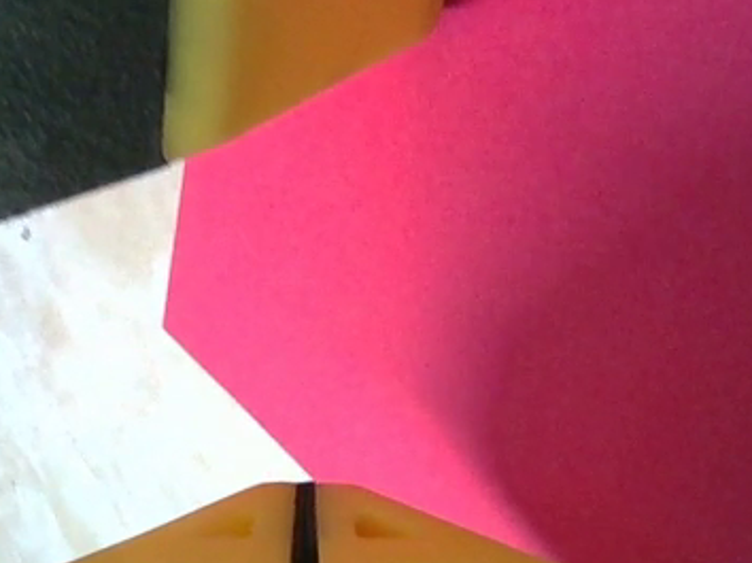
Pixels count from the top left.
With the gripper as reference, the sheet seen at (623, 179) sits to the right.
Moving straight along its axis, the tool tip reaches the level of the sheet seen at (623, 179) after 0.6 centimeters.
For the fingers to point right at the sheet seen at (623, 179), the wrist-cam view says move up.
